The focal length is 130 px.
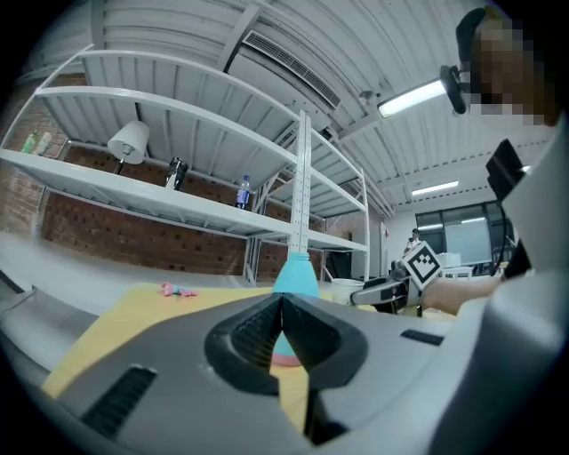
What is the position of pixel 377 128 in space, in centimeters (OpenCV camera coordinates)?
(149.8, -159.4, 160.1)

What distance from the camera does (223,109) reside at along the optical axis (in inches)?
30.45

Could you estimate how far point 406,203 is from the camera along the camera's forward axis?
3.565 m

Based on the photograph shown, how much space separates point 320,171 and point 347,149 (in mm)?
1367

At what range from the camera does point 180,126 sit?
1.675 feet

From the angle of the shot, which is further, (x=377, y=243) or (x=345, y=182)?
(x=377, y=243)

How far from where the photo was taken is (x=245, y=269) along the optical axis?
3.453 ft

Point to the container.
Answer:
(293, 275)

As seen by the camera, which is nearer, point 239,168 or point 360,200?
point 239,168

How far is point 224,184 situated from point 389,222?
529.5 cm

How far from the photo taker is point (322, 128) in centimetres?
152.5

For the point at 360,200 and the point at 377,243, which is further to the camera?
the point at 360,200

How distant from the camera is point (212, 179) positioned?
1000 millimetres

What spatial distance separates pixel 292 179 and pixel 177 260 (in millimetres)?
1065

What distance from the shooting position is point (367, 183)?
8.485ft

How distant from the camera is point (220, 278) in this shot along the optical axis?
869mm

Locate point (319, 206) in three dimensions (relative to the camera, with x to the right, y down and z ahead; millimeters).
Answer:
(387, -227, 1422)

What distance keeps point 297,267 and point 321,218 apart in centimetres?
168.3
